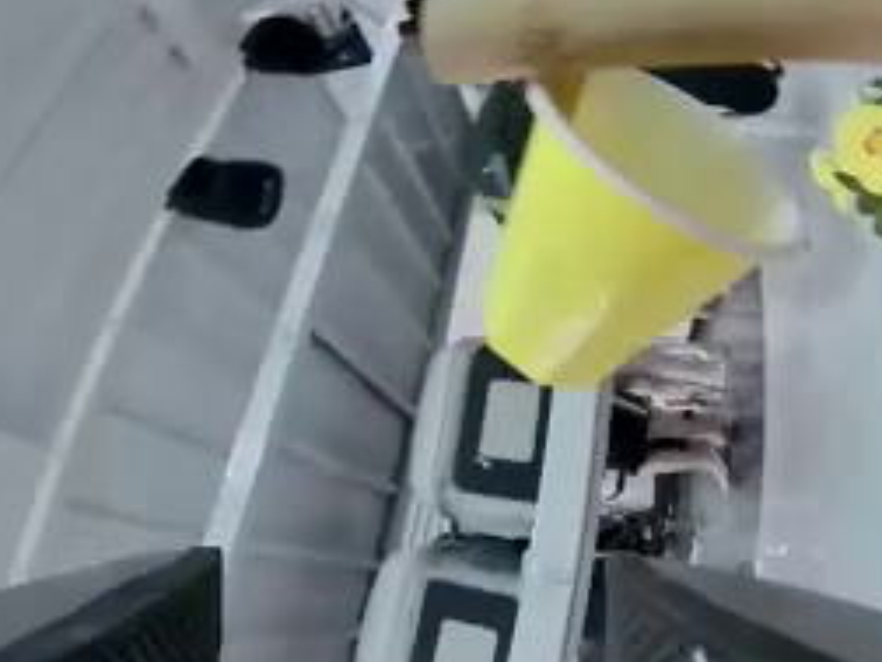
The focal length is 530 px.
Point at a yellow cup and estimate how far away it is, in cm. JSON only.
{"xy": [645, 204], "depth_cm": 9.4}
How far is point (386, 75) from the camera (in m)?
1.02
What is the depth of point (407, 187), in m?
1.20
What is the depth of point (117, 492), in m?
0.96
